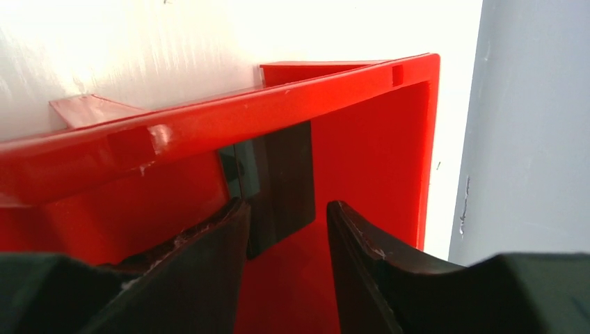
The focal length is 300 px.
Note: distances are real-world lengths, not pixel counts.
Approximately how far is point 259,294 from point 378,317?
0.341ft

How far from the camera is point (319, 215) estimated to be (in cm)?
20.1

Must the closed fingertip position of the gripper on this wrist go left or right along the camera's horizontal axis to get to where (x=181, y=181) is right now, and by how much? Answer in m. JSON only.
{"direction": "left", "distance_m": 0.050}

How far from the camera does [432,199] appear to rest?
0.361 m

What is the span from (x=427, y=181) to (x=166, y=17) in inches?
5.42

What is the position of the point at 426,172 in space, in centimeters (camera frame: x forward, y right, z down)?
(14.2, 6.4, 0.3)

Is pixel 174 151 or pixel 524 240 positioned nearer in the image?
pixel 174 151

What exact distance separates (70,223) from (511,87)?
1.474ft

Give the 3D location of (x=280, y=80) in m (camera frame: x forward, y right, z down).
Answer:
(0.147, -0.006, -0.042)

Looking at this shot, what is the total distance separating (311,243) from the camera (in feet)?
0.622

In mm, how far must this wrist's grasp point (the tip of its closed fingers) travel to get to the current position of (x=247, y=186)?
27

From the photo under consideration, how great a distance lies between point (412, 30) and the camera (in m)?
0.246

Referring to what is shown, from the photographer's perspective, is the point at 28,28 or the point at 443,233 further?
the point at 443,233

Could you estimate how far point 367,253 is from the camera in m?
0.076

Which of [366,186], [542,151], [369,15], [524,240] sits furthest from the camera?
[524,240]

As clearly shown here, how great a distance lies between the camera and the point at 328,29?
0.598 feet

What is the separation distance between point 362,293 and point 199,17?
0.126 meters

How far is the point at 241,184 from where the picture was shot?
160 mm

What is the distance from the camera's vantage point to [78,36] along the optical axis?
104mm

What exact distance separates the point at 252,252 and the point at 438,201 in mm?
288

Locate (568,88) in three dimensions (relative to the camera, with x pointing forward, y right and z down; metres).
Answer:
(0.325, 0.302, -0.084)

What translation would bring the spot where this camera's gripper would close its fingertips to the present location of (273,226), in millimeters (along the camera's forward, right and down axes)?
(32, -9, 18)

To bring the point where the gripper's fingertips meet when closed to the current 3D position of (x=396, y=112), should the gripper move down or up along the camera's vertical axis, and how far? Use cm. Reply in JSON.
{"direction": "up", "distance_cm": 4.2}

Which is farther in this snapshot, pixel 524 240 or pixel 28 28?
pixel 524 240

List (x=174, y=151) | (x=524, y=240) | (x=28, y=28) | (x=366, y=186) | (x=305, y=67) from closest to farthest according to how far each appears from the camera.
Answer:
(x=174, y=151)
(x=28, y=28)
(x=305, y=67)
(x=366, y=186)
(x=524, y=240)

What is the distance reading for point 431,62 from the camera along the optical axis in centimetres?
11.9

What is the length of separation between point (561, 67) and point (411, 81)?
13.21 inches
